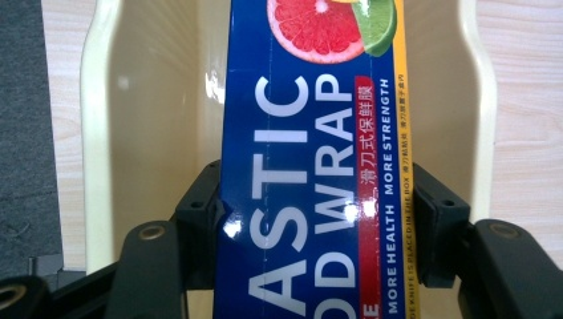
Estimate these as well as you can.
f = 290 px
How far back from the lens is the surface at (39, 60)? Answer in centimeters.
I'd estimate 83.9 centimetres.
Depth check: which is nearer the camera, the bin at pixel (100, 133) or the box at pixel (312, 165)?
It looks like the box is nearer.
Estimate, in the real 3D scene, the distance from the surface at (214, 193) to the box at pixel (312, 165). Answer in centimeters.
Around 2.9 centimetres.
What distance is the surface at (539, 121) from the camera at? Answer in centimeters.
Depth: 30.0 centimetres.
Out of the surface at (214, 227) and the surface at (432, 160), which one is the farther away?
The surface at (432, 160) sits farther back.
